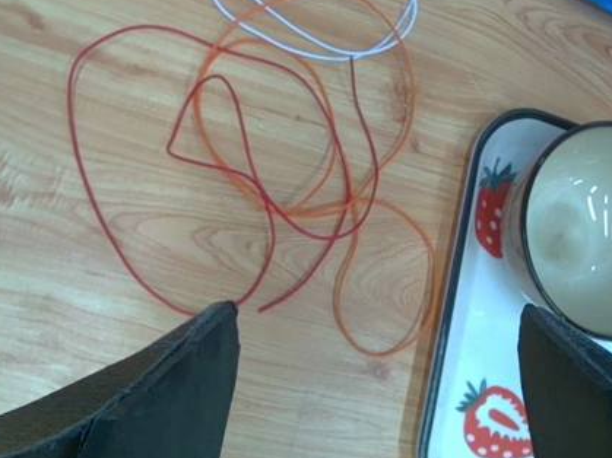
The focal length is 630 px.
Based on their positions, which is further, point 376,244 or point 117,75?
point 376,244

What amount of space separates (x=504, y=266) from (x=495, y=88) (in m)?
0.121

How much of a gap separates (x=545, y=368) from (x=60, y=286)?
286 millimetres

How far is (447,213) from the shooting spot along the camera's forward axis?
15.73 inches

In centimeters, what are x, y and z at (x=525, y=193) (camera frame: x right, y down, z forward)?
(12.2, -2.0, 33.8)

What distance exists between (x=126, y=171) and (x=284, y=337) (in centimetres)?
12.7

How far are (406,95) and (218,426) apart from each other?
1.011 feet

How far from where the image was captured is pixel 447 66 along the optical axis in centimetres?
40.8

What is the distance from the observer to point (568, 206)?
0.401 m

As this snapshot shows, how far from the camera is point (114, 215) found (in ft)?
1.163

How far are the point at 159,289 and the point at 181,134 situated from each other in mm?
87

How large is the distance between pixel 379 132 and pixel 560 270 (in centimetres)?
14.9

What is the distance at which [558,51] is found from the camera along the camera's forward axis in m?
0.429

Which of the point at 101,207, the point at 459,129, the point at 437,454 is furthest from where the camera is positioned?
the point at 459,129

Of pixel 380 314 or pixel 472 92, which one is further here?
pixel 472 92

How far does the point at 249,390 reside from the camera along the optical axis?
1.190 ft

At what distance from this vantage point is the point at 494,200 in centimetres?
40.4

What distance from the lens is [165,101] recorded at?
0.366 metres

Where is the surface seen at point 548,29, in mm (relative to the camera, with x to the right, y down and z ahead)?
(171, -141, 429)

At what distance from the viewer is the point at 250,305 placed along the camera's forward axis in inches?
14.45

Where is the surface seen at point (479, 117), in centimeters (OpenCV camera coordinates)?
(11.6, -7.4, 41.1)

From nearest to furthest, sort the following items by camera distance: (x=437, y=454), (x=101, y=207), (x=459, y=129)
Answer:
(x=101, y=207) < (x=437, y=454) < (x=459, y=129)

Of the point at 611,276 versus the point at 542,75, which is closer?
the point at 611,276
